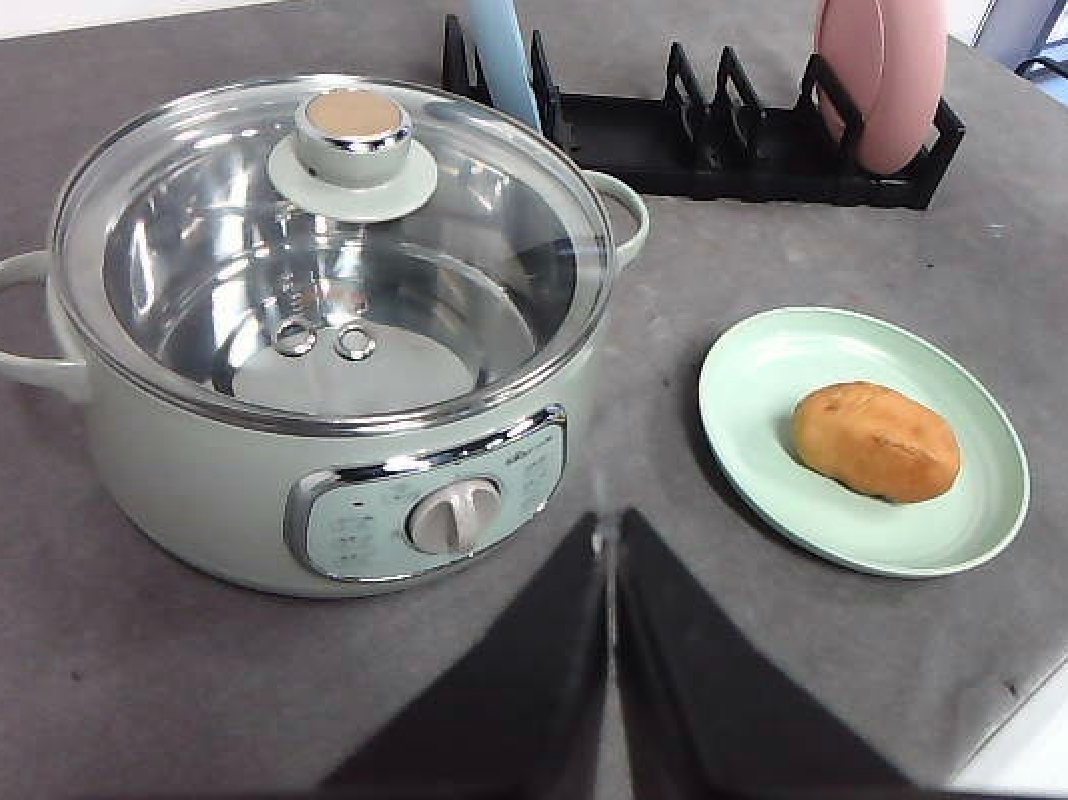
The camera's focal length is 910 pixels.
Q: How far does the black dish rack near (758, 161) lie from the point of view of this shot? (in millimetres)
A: 747 mm
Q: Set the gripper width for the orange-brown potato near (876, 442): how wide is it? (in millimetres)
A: 63 mm
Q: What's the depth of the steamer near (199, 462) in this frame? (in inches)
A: 13.7 in
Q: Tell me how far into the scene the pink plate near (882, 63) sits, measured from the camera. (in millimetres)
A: 669 mm
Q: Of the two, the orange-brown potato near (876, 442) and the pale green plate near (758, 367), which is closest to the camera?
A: The orange-brown potato
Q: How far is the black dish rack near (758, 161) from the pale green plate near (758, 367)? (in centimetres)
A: 22.1 cm
